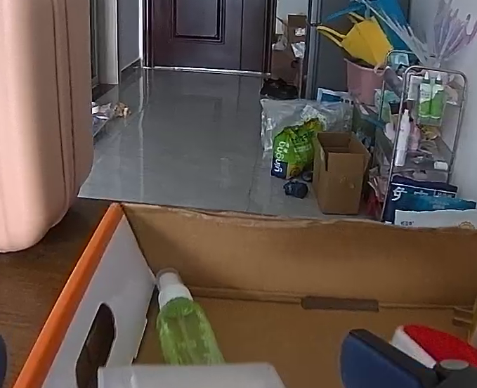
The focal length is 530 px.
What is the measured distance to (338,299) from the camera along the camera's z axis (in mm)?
372

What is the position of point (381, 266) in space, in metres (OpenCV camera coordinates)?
(0.103, 0.051, 0.363)

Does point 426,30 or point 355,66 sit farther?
point 355,66

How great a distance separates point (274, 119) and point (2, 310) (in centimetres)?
240.2

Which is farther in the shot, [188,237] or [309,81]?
[309,81]

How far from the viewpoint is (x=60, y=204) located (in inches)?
15.68

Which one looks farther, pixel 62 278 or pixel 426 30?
pixel 426 30

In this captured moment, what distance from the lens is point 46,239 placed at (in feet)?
1.41

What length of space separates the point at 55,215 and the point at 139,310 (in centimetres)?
11.8

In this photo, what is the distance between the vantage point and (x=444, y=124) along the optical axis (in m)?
1.84

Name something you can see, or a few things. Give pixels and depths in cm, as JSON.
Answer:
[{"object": "box", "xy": [65, 299], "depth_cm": 24.6}, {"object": "green bottle", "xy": [187, 324], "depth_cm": 30.0}]

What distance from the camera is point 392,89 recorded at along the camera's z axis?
2001mm

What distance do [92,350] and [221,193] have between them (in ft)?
7.01

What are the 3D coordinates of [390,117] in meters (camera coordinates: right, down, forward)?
(0.619, -0.306, 2.050)

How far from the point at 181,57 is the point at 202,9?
0.47 metres

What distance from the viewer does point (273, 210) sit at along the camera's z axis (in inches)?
88.48

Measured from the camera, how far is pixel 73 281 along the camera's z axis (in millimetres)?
261

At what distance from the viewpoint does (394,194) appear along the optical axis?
1873mm
